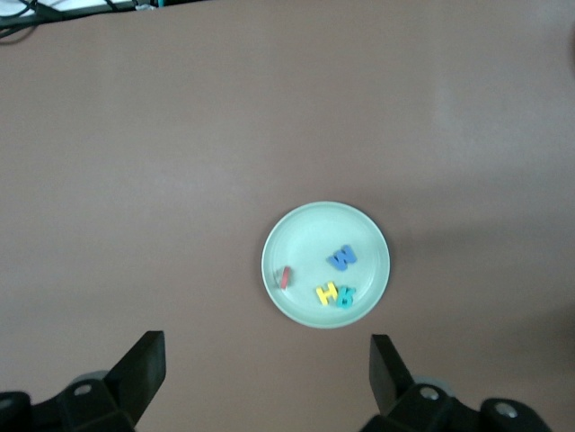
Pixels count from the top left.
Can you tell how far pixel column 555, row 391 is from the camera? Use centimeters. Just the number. 57.6
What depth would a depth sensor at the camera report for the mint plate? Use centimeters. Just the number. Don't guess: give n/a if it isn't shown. 56.1
